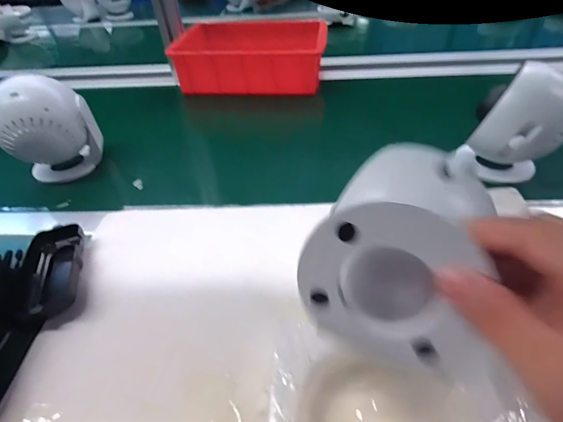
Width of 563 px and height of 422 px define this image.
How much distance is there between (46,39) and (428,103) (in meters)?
1.166

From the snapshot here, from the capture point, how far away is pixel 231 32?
71.0 cm

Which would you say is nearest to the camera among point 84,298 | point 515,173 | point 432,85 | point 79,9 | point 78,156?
point 84,298

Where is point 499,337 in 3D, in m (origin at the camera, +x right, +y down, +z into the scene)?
(0.085, 0.049, 0.131)

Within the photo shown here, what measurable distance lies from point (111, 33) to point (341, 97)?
2.948ft

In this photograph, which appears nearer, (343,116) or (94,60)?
(343,116)

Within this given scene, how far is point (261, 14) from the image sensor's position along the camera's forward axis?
47.53 inches

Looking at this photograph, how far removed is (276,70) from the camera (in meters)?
0.607

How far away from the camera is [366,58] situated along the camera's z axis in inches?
33.56

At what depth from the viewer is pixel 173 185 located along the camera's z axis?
0.855 m

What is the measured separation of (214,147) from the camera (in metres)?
0.866

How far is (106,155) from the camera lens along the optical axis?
0.705m

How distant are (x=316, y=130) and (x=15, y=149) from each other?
613 mm

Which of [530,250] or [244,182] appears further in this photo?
[244,182]

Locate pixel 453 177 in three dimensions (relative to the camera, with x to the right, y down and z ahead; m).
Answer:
(0.102, -0.020, 0.199)

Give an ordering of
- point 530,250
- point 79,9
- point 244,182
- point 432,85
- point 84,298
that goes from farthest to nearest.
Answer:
point 79,9 > point 244,182 > point 432,85 > point 84,298 > point 530,250

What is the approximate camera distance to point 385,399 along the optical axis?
9.92 inches

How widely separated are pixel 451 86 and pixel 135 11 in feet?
3.500

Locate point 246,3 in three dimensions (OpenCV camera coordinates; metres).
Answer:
(-0.118, -0.693, 1.119)

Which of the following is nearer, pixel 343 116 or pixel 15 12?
pixel 343 116

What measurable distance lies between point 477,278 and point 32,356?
1.128 ft

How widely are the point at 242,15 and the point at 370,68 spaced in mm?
572

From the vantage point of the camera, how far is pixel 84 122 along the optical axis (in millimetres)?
458
